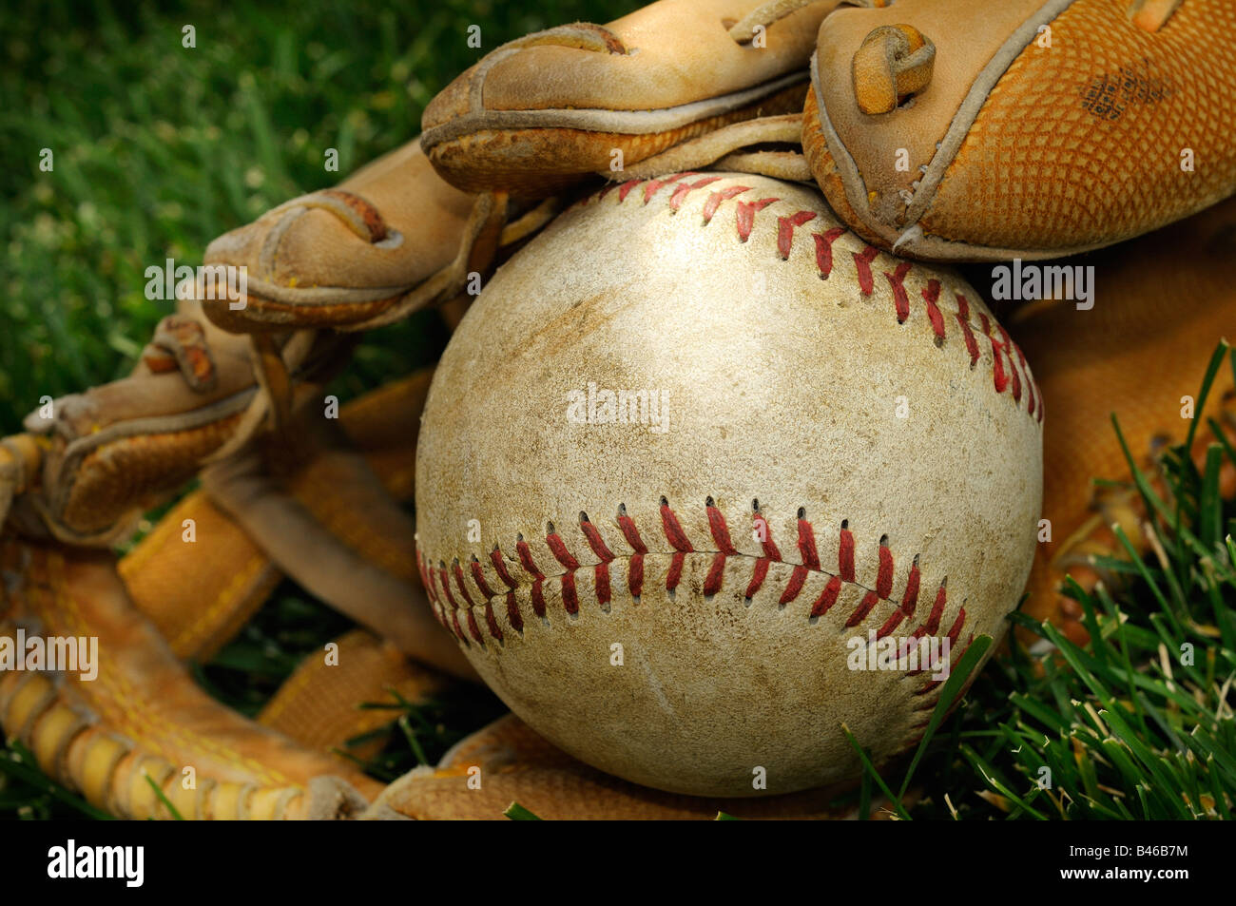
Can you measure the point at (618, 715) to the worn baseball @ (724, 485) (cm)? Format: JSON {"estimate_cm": 3.2}
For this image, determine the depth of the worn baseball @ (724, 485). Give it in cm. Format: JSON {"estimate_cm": 19.3}
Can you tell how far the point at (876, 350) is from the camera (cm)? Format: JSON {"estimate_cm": 19.9}
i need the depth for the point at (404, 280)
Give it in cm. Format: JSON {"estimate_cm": 22.9}
